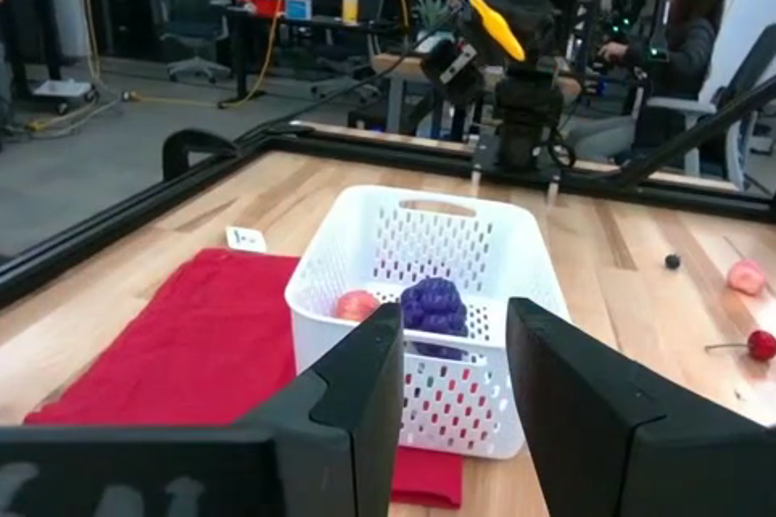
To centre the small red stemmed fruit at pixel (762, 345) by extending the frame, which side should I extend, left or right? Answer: Right
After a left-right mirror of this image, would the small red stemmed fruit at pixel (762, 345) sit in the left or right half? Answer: Left
